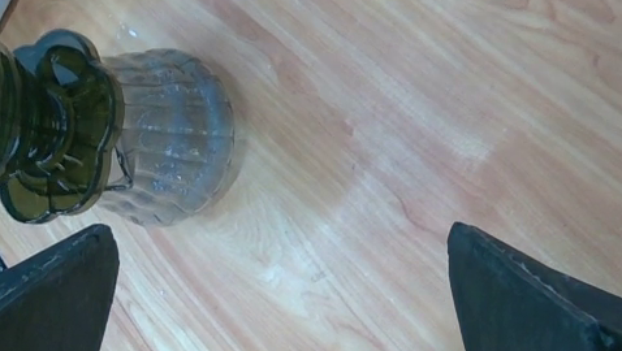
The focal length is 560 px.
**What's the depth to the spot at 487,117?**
I'd estimate 27.6 cm.

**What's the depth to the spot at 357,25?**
I'd estimate 30.8 cm.

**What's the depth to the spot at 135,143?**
I'd estimate 26.5 cm.

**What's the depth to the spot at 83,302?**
I'd estimate 9.1 cm.

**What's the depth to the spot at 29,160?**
I'd estimate 22.4 cm.

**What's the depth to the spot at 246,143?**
I'd estimate 33.6 cm.

